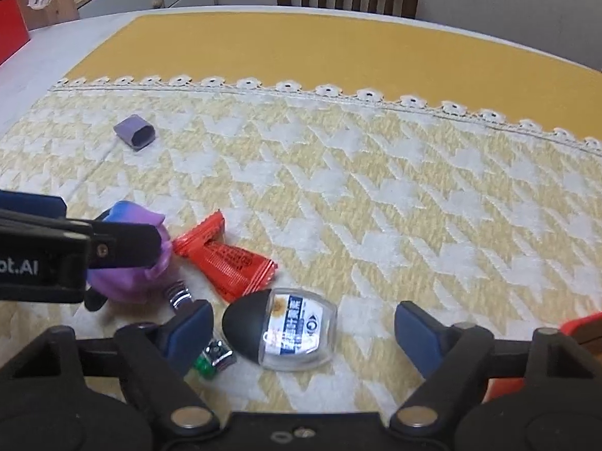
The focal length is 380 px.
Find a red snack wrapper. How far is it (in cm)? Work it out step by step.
Position in the image: (237, 271)
Edge pixels: (193, 228), (259, 289)
Apparent span = √((259 − 193)² + (289 − 228)²) = 90 px
Real span ≈ 4.7 cm
Depth = focal length × real span / apparent span = 380 × 4.7 / 90 = 19.8 cm
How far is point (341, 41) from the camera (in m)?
0.366
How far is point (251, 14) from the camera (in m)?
0.426
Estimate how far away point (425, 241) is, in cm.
21.2
